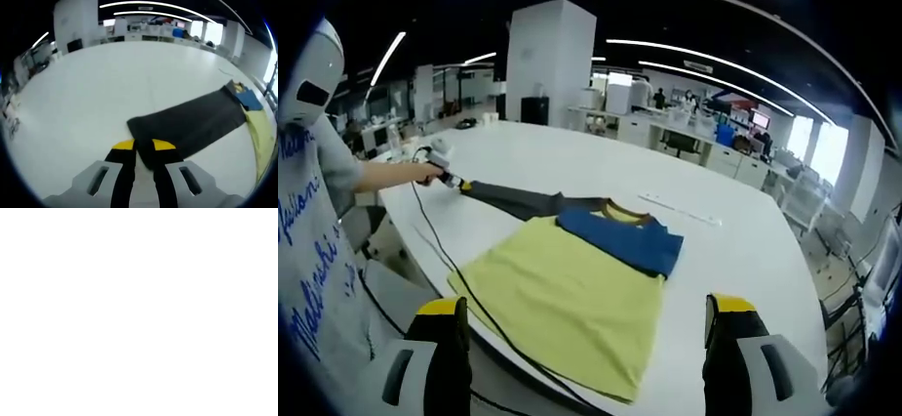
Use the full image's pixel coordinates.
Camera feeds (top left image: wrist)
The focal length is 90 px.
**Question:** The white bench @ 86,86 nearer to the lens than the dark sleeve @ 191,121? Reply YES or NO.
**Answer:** NO

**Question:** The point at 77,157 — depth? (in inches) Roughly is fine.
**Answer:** The camera is 4 in from the point at 77,157.

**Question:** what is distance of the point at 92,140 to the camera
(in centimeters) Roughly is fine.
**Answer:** Around 12 cm.

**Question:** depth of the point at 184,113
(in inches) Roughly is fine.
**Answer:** Roughly 6 in from the viewpoint.

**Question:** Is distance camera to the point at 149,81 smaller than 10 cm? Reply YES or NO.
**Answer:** NO

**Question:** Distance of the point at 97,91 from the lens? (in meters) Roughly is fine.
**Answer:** 0.19 m or so.

